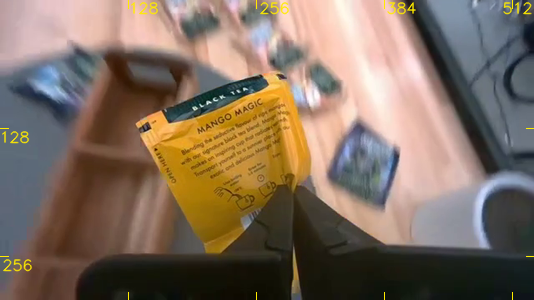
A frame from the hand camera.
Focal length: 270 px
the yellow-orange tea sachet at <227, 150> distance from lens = 10.1 cm.
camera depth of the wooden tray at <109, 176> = 22.3 cm.
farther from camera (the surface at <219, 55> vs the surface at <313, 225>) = The surface at <219, 55>.
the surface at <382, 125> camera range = 30.9 cm.
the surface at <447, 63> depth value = 34.6 cm.
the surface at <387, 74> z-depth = 34.0 cm.
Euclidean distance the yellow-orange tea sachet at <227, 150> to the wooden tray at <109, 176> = 16.8 cm.
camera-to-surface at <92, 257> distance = 20.5 cm.
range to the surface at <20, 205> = 21.6 cm.
